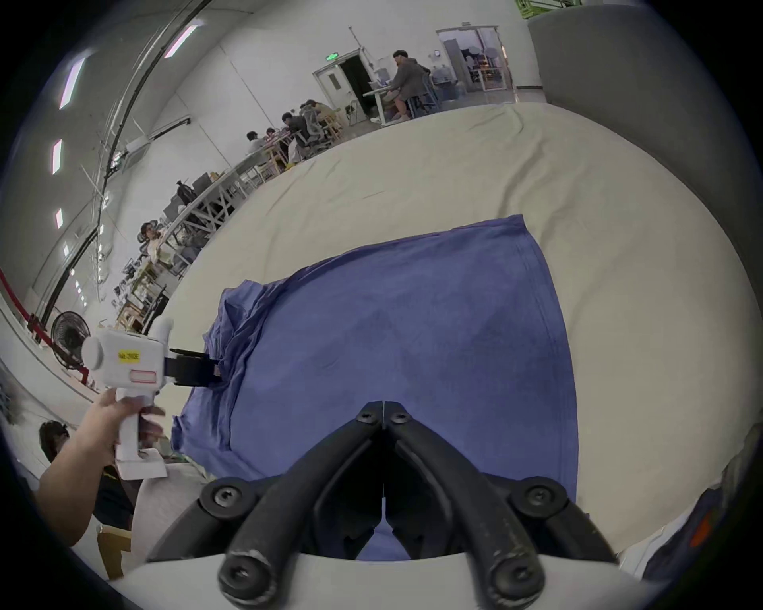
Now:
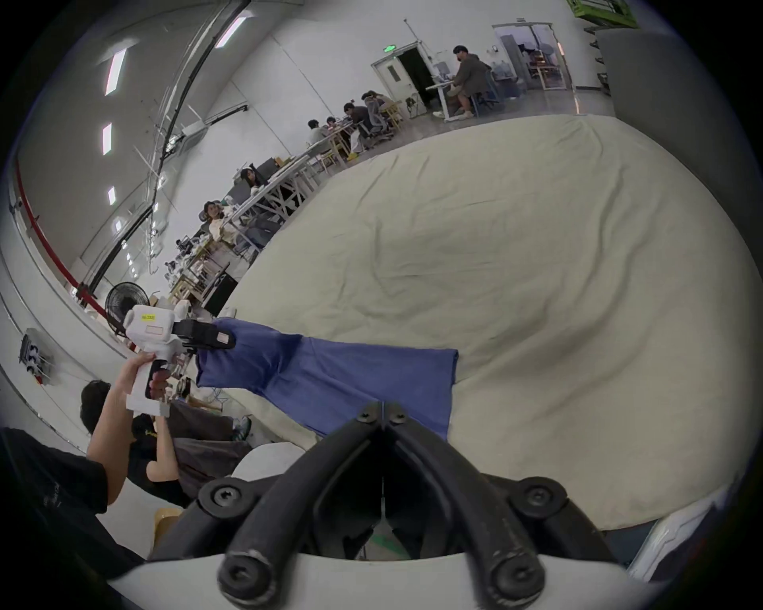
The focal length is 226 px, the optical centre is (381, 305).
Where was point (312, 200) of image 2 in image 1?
[239, 211]
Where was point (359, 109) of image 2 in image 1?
[296, 118]
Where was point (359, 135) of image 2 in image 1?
[297, 145]
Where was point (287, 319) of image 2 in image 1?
[194, 338]
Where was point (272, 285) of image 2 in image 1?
[188, 305]
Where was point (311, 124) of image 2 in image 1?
[250, 136]
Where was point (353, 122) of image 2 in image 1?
[291, 132]
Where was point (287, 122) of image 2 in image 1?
[228, 134]
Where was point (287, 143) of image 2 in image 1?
[228, 157]
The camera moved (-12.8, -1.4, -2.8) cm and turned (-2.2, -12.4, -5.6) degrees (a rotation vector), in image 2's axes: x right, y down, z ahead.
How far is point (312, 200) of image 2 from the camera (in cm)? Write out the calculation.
In image 1: (239, 211)
Lens distortion: too large to triangulate
Depth by eye ≈ 123.2 cm
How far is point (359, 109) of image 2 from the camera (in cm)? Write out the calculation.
In image 1: (296, 118)
Lens distortion: too large to triangulate
Depth by eye ≈ 333.1 cm
